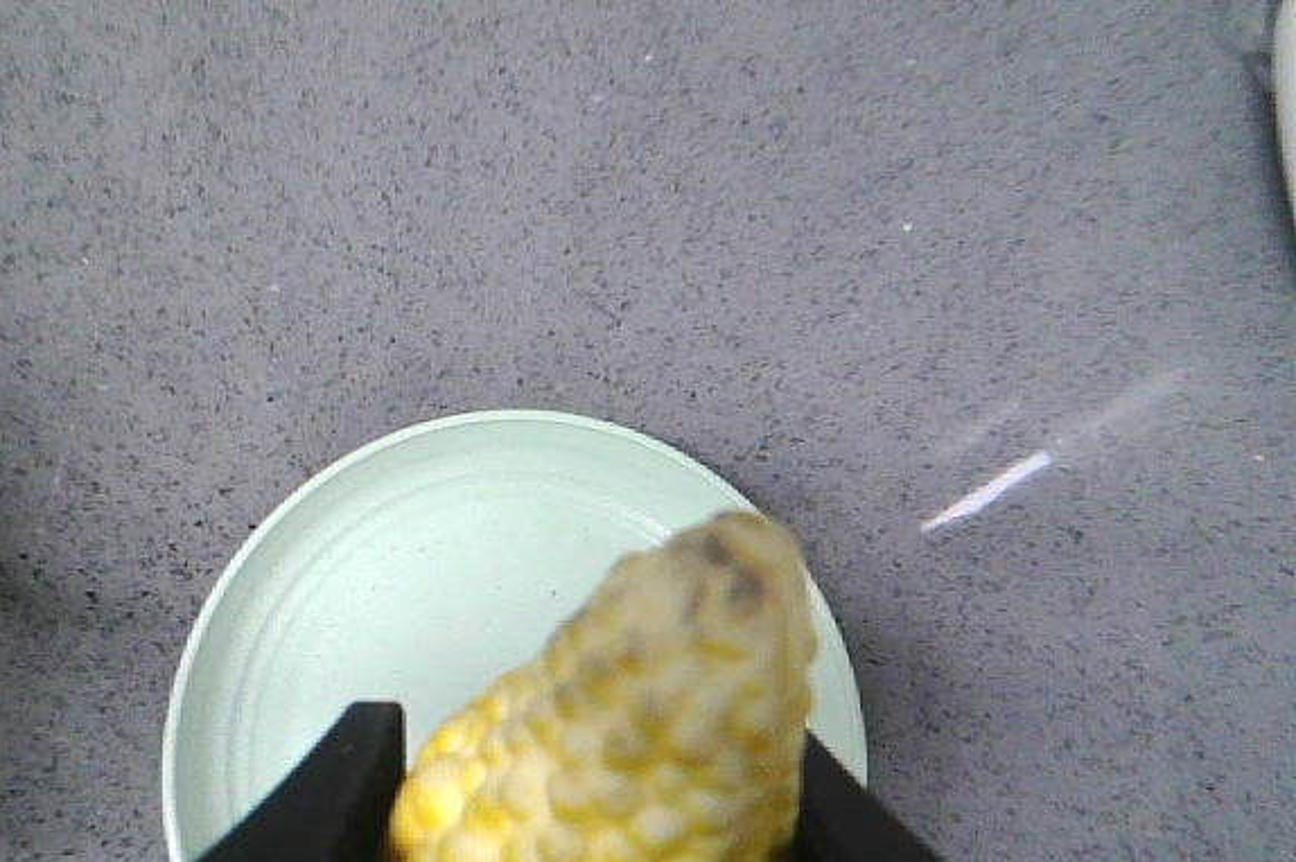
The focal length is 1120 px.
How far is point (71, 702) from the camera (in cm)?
32.9
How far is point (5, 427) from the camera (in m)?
0.347
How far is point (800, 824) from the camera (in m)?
0.094
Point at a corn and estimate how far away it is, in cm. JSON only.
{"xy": [590, 833], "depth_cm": 8.7}
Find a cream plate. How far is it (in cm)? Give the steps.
Location: (421, 569)
Opposite edges: (162, 759), (620, 428)
Size in the image = √((620 - 162)² + (759 - 428)²) = 565 px
Actual size ≈ 16.2 cm
Depth = focal length · actual size / size in the image = 1120 · 16.2 / 565 = 32.1 cm
